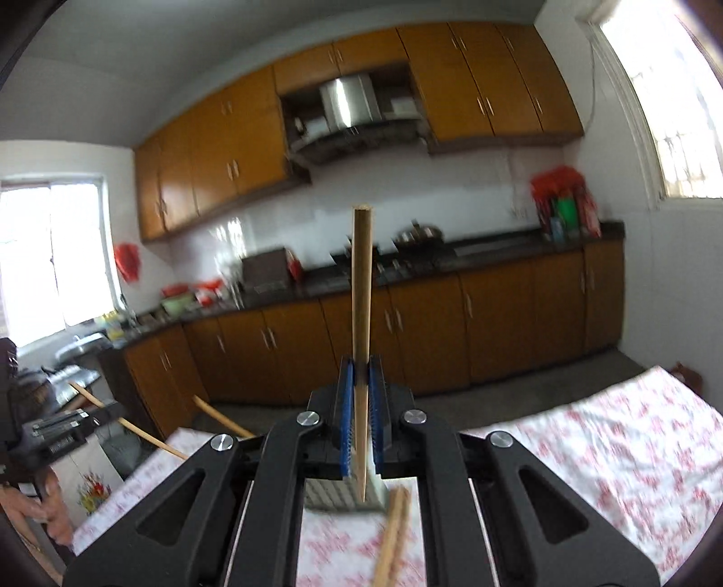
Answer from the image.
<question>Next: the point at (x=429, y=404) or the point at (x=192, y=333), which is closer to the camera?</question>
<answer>The point at (x=429, y=404).</answer>
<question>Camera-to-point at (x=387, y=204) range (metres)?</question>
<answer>1.89 metres.</answer>
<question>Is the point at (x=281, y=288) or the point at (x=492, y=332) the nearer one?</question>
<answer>The point at (x=492, y=332).</answer>
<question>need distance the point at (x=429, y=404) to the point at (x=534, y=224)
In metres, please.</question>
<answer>1.46 metres.</answer>
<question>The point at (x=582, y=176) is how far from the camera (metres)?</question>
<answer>1.38 metres.</answer>
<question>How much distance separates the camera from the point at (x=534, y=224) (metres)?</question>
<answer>1.71 metres.</answer>
